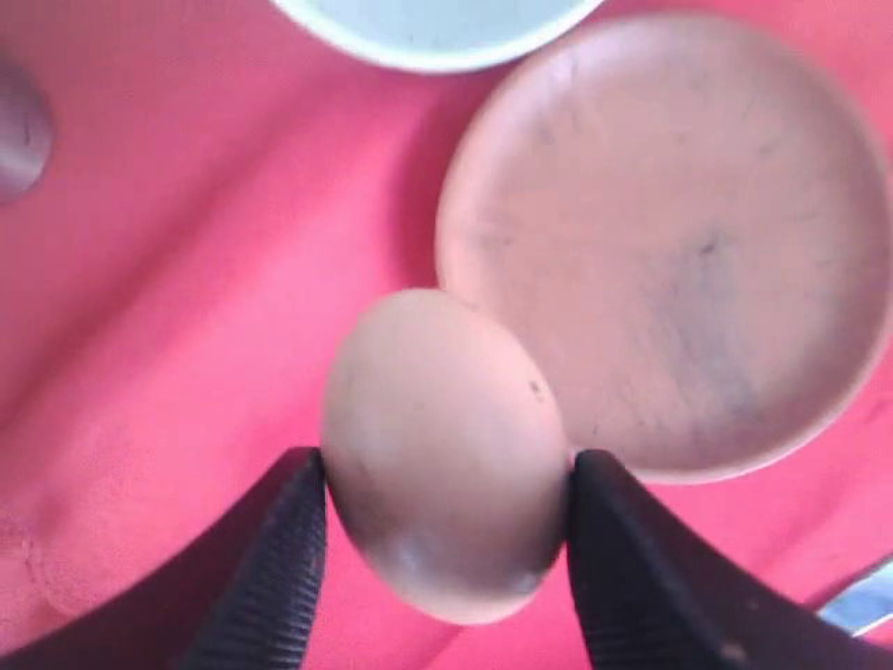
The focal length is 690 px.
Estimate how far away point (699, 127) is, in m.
0.234
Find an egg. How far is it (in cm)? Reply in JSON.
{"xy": [448, 457], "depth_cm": 10.5}
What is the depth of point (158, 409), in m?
0.231
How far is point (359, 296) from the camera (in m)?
0.235
